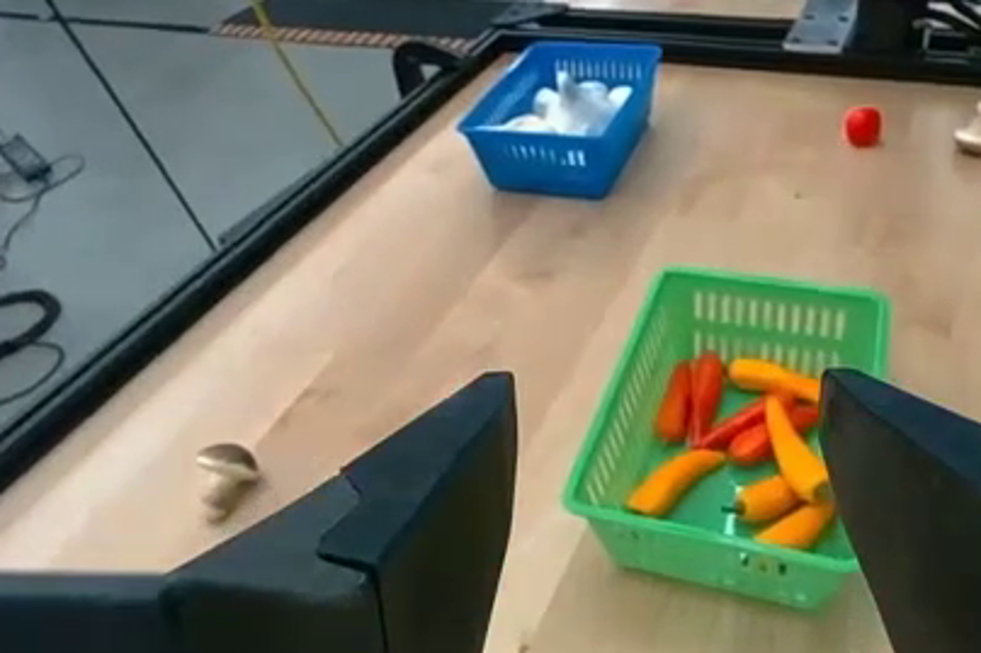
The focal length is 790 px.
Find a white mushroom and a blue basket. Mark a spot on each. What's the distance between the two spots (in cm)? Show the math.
White mushroom: pixel (227, 462), depth: about 38.6 cm
Blue basket: pixel (532, 163), depth: about 55.7 cm
Gap across the image: about 22.1 cm
Depth gap = 55.7 - 38.6 = 17.1 cm
Total distance = sqrt(gap across the image^2 + depth gap^2) = sqrt(22.1^2 + 17.1^2) = 27.9 cm
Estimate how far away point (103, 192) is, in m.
2.503
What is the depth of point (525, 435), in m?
0.402
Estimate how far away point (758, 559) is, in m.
0.285
